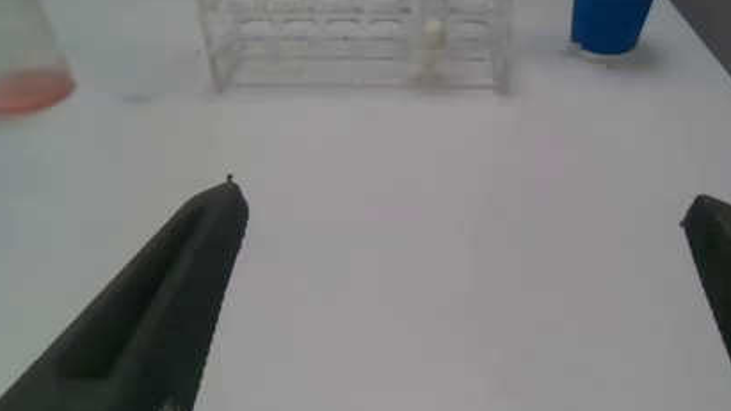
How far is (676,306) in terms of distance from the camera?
295 mm

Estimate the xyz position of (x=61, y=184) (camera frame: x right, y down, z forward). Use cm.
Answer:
(-20.3, -1.4, 40.6)

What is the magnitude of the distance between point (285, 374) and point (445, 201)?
0.152 metres

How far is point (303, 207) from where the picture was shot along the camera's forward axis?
14.69 inches

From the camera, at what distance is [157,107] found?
1.557 ft

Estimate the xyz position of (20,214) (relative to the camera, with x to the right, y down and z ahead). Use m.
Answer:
(-0.217, 0.006, 0.384)

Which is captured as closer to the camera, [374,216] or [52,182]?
[374,216]

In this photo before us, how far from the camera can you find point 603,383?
264mm

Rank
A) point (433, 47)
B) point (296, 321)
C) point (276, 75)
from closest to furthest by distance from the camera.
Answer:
point (296, 321) → point (433, 47) → point (276, 75)

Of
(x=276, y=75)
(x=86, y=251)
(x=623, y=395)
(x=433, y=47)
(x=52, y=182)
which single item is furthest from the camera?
(x=276, y=75)

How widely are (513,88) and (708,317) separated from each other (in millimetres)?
248

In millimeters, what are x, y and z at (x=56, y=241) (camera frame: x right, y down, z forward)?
(-185, 22, 363)

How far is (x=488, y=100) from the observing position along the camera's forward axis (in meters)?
0.459

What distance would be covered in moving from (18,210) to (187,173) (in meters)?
0.105

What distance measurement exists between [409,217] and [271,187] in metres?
0.097

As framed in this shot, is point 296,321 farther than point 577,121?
No

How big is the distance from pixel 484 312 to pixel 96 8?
538mm

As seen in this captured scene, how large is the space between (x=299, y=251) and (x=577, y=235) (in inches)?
6.56

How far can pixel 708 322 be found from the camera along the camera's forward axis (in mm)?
285

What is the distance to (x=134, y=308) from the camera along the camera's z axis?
90 millimetres

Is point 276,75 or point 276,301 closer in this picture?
point 276,301

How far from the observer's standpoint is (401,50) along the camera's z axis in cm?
47.6

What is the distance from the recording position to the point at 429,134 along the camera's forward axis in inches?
16.85
